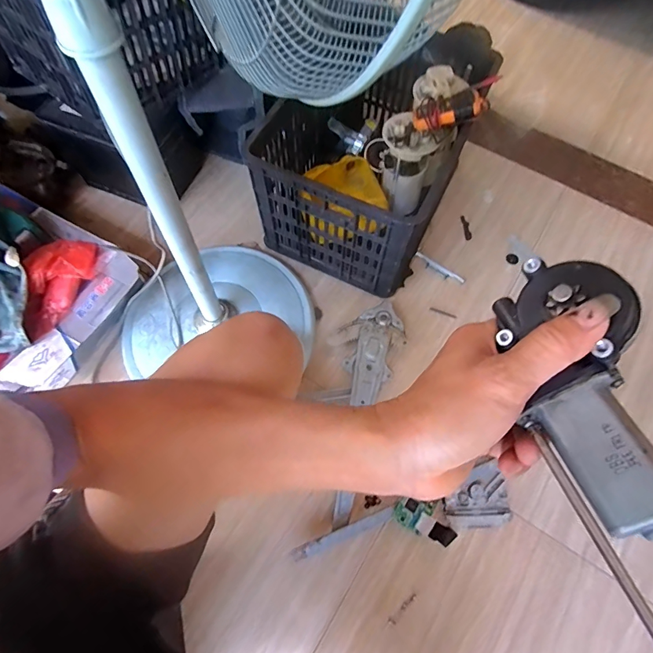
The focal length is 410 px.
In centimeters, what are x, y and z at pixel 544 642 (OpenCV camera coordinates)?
(34.6, 50.3, 64.5)

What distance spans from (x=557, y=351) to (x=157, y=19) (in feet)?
2.654

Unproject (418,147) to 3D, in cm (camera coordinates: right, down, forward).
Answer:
(17.6, -34.2, 77.4)

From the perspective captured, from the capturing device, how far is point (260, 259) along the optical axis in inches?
34.25

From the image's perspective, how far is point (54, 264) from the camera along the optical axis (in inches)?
28.06

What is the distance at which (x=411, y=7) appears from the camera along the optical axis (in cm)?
17.4

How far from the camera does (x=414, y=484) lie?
0.223 m

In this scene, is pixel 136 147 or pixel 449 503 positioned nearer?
pixel 136 147

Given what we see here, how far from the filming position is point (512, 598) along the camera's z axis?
0.665 metres

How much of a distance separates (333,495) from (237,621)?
0.244 meters

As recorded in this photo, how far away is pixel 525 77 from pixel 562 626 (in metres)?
1.323

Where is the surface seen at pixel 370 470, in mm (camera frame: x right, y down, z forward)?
(24, 79, 224)

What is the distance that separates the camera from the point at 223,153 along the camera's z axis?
3.311 feet

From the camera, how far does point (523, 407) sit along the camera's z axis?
0.212 m

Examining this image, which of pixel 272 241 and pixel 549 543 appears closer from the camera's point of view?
pixel 549 543

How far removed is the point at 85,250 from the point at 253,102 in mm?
449

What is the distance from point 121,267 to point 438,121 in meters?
0.641

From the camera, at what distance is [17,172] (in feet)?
2.766

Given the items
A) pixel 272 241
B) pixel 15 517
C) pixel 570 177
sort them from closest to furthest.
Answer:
pixel 15 517, pixel 272 241, pixel 570 177

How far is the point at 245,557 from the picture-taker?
68.8 cm

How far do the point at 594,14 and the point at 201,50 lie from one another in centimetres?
120.9

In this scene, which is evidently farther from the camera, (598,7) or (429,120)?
(598,7)

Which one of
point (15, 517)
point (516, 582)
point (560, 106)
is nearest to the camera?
point (15, 517)
